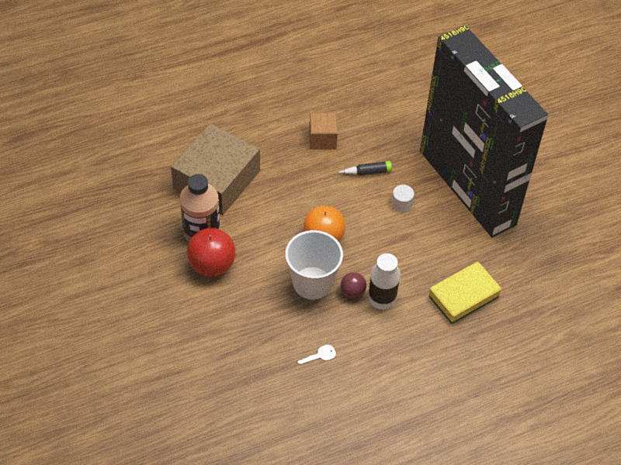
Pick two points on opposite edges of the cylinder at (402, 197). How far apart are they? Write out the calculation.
True size ≈ 4.2 cm
Opposite edges: (400, 212), (404, 185)
Size in the image = √((404 - 400)² + (212 - 185)²) = 27 px
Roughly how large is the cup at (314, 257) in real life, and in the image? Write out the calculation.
True size ≈ 10.2 cm
Opposite edges: (314, 231), (314, 298)
Size in the image = 298 - 231 = 67 px
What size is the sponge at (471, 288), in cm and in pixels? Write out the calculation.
True size ≈ 9.6 cm
Opposite edges: (438, 307), (491, 277)
Size in the image = √((491 - 438)² + (307 - 277)²) = 61 px
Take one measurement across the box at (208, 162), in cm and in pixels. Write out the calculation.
True size ≈ 11.1 cm
Opposite edges: (189, 146), (242, 191)
Size in the image = √((242 - 189)² + (191 - 146)²) = 70 px
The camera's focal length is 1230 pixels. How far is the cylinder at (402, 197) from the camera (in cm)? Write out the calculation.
Depth = focal length · true size / size in the image = 1230 · 4.2 / 27 = 191.3 cm
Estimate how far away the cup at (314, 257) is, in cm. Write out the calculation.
Depth = focal length · true size / size in the image = 1230 · 10.2 / 67 = 187.3 cm
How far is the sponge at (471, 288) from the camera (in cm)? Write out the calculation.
Depth = focal length · true size / size in the image = 1230 · 9.6 / 61 = 193.6 cm
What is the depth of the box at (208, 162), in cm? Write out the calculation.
Depth = focal length · true size / size in the image = 1230 · 11.1 / 70 = 195.0 cm
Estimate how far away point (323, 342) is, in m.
1.824
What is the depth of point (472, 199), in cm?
194.5
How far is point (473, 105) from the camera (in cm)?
181.2
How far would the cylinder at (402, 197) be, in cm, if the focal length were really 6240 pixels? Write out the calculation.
Depth = focal length · true size / size in the image = 6240 · 4.2 / 27 = 970.7 cm
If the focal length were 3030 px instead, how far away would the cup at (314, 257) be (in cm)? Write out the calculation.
Depth = focal length · true size / size in the image = 3030 · 10.2 / 67 = 461.3 cm
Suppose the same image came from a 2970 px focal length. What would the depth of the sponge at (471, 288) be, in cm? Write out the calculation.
Depth = focal length · true size / size in the image = 2970 · 9.6 / 61 = 467.4 cm
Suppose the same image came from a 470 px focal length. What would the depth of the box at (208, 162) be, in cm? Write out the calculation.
Depth = focal length · true size / size in the image = 470 · 11.1 / 70 = 74.5 cm
